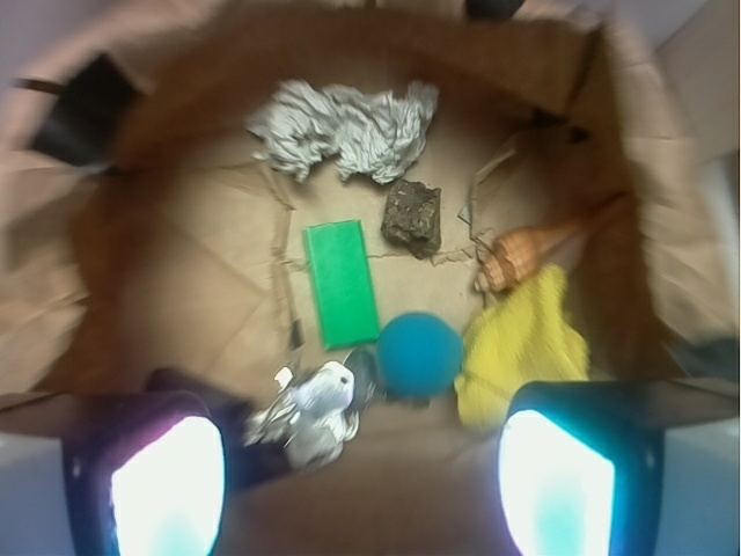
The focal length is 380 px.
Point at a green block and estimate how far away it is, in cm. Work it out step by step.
Pixel: (342, 284)
Opposite edges: (330, 222), (353, 345)
Span in the image = sqrt((353 - 330)**2 + (345 - 222)**2) = 125 px
Actual span ~ 6.4 cm
Depth = focal length * actual span / span in the image = 380 * 6.4 / 125 = 19.5 cm
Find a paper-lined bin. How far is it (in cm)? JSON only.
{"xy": [174, 289], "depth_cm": 20.4}
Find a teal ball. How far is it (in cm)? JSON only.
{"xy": [420, 357], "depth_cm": 17.8}
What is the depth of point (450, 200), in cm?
21.2
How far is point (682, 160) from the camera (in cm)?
10.8
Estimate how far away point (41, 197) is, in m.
0.116
